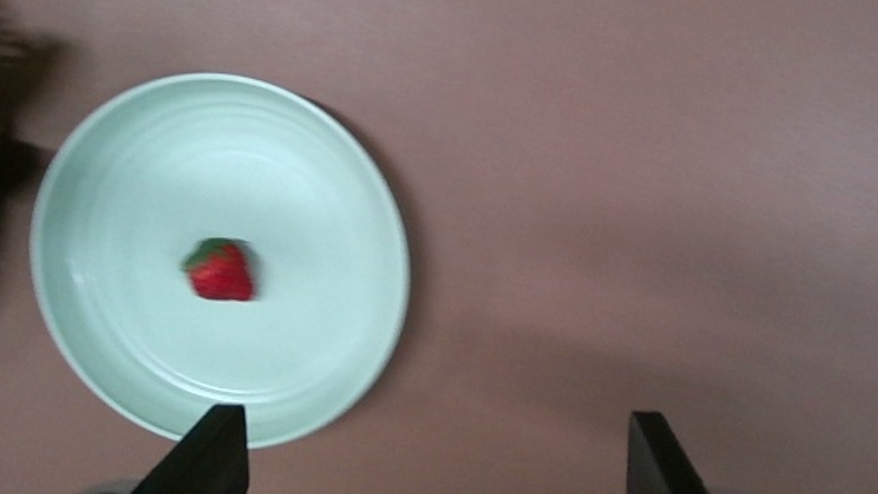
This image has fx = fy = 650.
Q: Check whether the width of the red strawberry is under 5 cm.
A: yes
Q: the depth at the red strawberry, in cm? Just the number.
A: 32.8
